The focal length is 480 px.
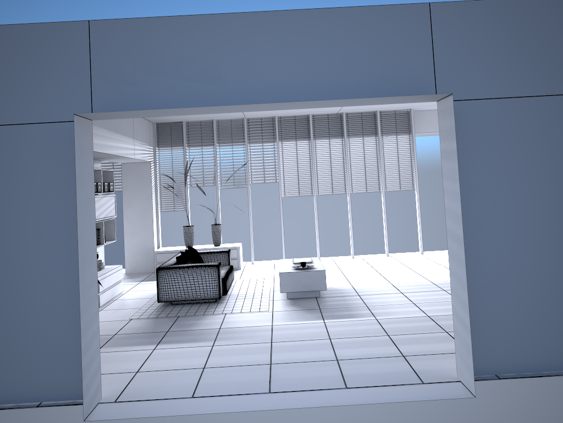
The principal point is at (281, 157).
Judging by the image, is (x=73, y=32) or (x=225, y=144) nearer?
(x=73, y=32)

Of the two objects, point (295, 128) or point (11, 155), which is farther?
point (295, 128)

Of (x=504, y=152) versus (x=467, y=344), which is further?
(x=504, y=152)

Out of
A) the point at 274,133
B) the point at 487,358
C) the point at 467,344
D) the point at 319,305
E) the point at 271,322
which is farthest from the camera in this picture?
the point at 274,133

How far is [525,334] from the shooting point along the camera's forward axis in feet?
12.8

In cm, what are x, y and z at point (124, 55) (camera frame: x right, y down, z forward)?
(-130, -84, 400)

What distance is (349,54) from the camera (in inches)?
158

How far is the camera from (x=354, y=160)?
1028 cm

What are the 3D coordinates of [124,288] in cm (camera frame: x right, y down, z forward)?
(-266, 222, 821)

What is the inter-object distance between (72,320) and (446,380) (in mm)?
3006

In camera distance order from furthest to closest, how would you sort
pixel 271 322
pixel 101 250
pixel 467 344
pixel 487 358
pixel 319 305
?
pixel 101 250 > pixel 319 305 > pixel 271 322 > pixel 487 358 > pixel 467 344

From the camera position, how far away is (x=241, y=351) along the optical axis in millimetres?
4775

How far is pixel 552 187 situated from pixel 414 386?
194cm

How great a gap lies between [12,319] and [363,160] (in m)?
7.60

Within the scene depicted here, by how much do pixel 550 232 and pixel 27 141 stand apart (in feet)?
14.2

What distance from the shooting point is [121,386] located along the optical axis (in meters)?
4.06

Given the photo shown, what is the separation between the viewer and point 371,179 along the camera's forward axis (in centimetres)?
1028

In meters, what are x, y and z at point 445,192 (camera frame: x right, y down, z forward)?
(1.32, 0.28, 3.91)

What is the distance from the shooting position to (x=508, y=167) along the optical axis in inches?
156

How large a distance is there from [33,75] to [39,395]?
8.41 feet

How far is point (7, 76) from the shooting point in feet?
13.1

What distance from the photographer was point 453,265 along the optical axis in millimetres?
3826

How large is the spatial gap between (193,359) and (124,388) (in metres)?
0.75
